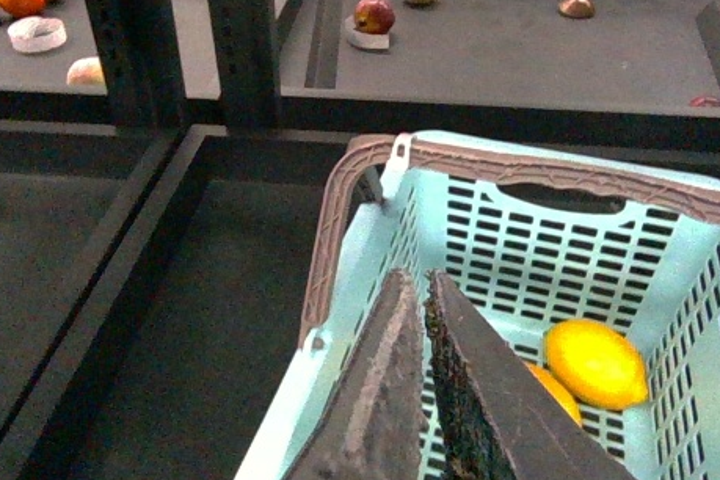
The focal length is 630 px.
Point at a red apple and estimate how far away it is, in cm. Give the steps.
Position in the image: (374, 13)
Opposite edges: (353, 15), (394, 15)
Span in pixels = 394 − 353 = 41 px
Actual span ≈ 7.6 cm
Depth = focal length × actual span ÷ span in pixels = 630 × 7.6 ÷ 41 = 116.8 cm
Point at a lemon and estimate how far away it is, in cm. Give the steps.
Position in the image: (590, 358)
Opposite edges: (572, 391), (625, 337)
Span in pixels = √((625 − 572)² + (391 − 337)²) = 76 px
Actual span ≈ 6.2 cm
Depth = focal length × actual span ÷ span in pixels = 630 × 6.2 ÷ 76 = 51.4 cm
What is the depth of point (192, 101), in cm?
86.1
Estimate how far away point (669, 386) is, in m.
0.49
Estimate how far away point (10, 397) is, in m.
0.49
